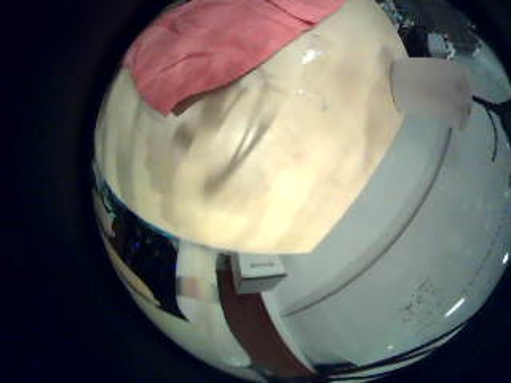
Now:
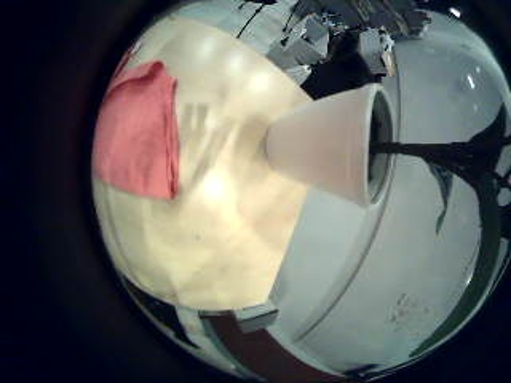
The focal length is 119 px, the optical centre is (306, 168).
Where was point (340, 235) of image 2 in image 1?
[385, 205]
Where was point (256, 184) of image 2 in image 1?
[380, 95]
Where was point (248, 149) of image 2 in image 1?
[382, 65]
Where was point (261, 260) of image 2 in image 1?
[347, 183]
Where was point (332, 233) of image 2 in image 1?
[376, 202]
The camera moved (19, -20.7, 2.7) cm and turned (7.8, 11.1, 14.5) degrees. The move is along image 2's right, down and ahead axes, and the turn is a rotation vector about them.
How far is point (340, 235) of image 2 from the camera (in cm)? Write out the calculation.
Match in image 1: (385, 205)
Lens distortion: too large to triangulate
Depth by eye: about 65.4 cm
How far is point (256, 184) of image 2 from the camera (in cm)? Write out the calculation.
Match in image 1: (380, 95)
Lens distortion: too large to triangulate
Depth by eye: about 24.8 cm
